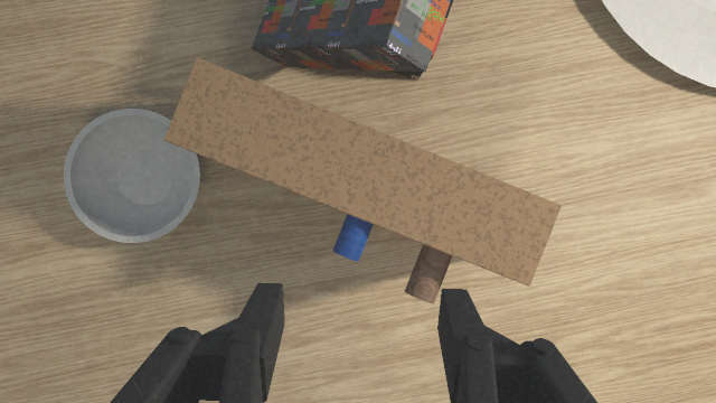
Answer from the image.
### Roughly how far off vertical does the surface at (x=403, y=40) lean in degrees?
52°

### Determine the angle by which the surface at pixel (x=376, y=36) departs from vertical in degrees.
38°

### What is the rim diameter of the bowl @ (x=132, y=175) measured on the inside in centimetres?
8 centimetres

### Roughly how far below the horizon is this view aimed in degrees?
88°

